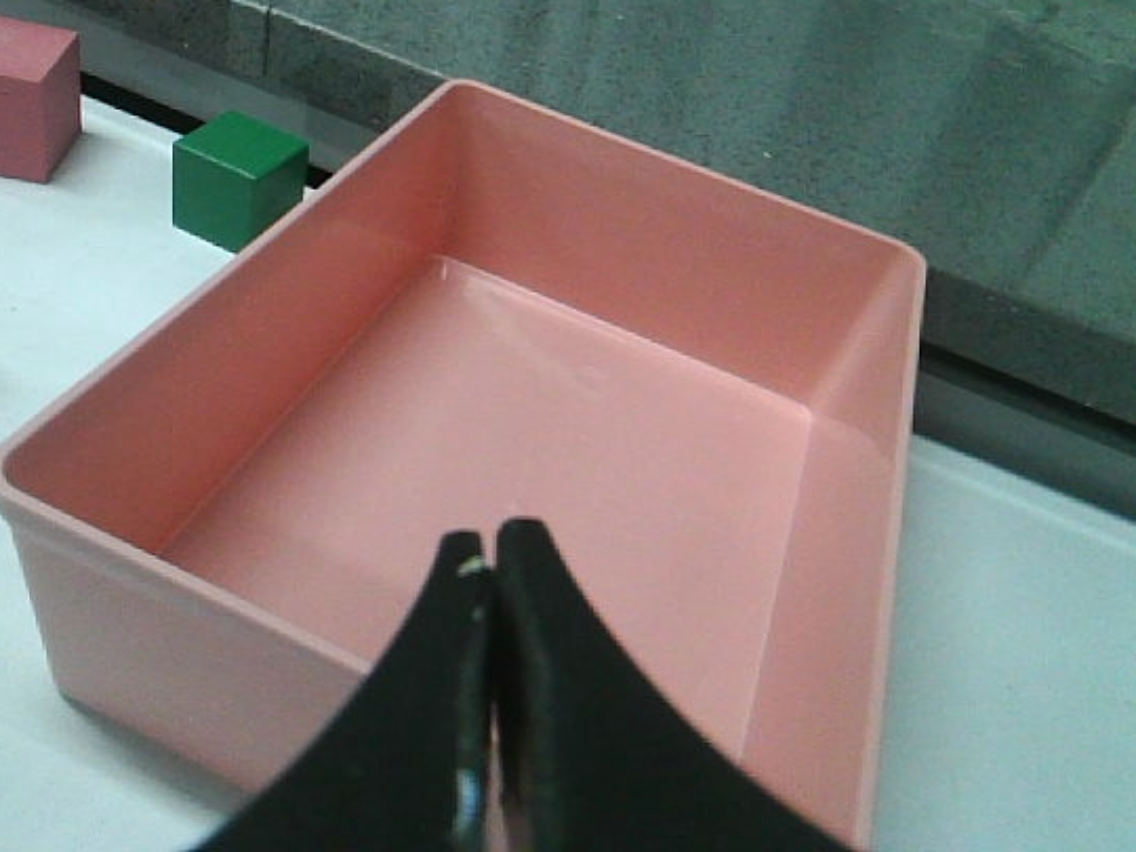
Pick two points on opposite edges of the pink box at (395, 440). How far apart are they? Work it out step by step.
Actual size ≈ 26.1 cm
Edge pixels: (46, 409), (903, 487)
Size in pixels = √((903 - 46)² + (487 - 409)²) = 861 px
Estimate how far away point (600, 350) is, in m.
0.521
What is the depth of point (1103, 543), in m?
0.495
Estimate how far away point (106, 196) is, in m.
0.544
